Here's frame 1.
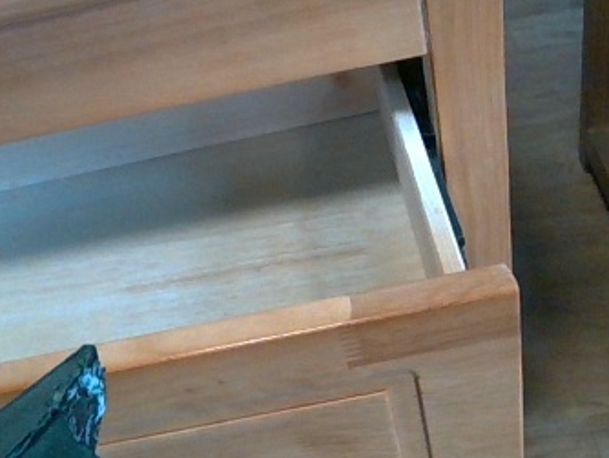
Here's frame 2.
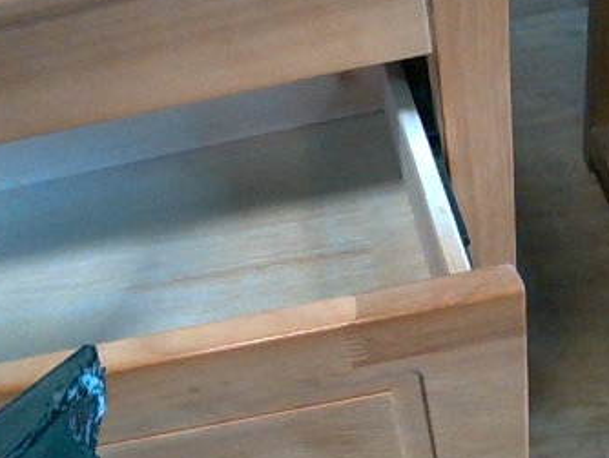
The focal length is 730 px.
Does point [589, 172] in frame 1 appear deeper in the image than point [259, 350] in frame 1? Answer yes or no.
Yes.
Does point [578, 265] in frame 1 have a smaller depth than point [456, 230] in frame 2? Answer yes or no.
No.
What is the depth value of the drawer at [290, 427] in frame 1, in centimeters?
Approximately 27.9 centimetres.
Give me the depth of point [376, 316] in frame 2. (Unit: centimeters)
Approximately 24.3 centimetres.
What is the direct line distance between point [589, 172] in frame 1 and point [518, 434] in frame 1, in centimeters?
Approximately 63.1 centimetres.
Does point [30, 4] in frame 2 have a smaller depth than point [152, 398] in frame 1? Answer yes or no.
No.
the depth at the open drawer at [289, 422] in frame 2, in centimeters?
Approximately 27.5 centimetres.
